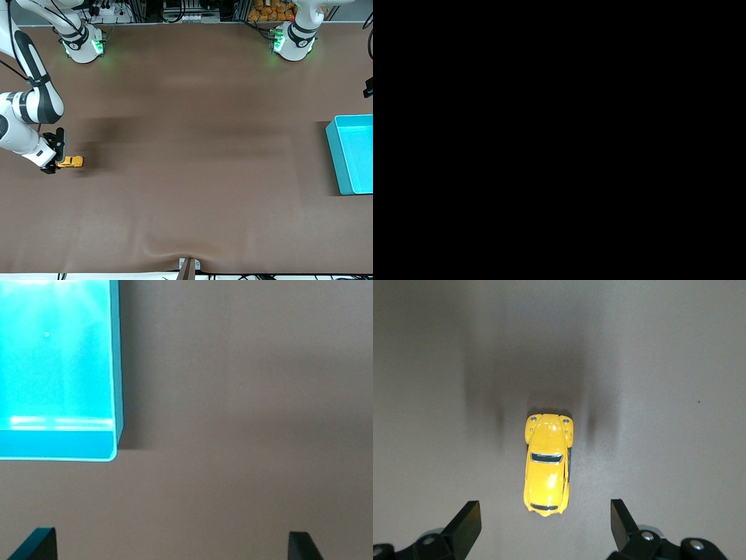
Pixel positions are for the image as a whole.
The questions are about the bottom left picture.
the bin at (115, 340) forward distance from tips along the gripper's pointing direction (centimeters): 38
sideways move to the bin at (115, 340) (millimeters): left: 103
